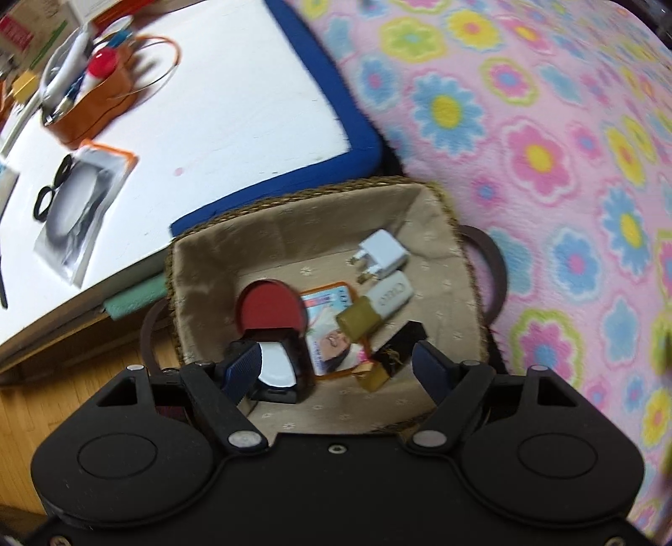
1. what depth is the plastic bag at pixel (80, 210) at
254 mm.
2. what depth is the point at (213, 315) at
264 mm.
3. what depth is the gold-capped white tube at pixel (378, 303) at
281 mm.
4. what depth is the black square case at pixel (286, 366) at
266 mm.
